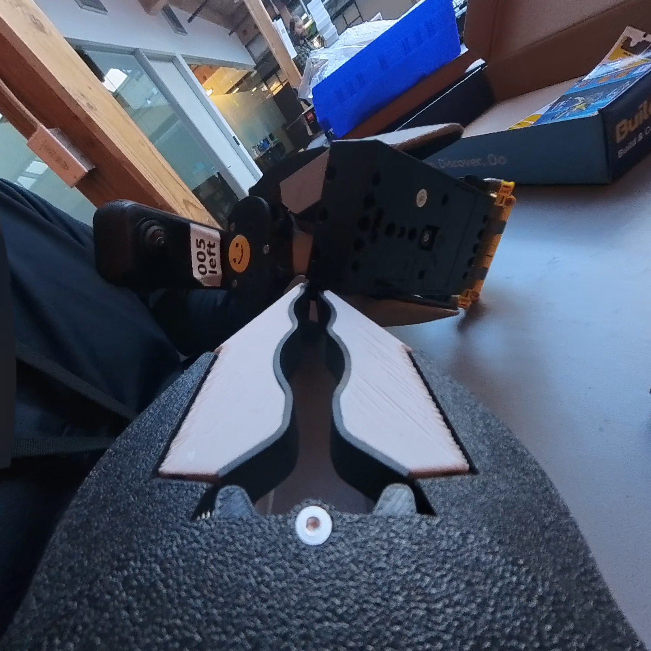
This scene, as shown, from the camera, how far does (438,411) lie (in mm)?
78

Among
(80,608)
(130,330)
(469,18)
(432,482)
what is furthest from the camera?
(469,18)

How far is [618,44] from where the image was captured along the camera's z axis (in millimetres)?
360

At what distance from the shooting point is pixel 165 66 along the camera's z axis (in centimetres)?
391.3

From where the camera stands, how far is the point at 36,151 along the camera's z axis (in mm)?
704

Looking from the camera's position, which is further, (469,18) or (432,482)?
(469,18)

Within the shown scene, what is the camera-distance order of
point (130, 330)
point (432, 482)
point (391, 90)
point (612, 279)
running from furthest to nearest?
1. point (391, 90)
2. point (130, 330)
3. point (612, 279)
4. point (432, 482)

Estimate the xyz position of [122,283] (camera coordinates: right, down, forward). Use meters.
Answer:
(-0.106, -0.022, 0.161)

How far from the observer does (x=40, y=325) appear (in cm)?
26.4

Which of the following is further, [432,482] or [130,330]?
[130,330]

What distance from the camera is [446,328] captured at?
236 millimetres

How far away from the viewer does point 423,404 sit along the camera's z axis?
0.08 meters

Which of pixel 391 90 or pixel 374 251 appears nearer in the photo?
pixel 374 251

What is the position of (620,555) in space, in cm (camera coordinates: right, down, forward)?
(10.3, 8.0, 11.6)

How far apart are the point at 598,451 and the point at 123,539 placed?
0.17m

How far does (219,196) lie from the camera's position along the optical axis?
14.425 ft

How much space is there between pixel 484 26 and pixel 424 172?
538mm

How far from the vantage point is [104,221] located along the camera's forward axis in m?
0.16

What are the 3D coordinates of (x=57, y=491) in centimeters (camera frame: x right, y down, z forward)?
(-18.1, 11.1, 20.9)

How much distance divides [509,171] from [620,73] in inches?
6.72

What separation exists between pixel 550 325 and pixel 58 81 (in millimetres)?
1025

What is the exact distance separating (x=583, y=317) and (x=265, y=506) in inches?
8.85

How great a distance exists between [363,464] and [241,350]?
0.157 ft
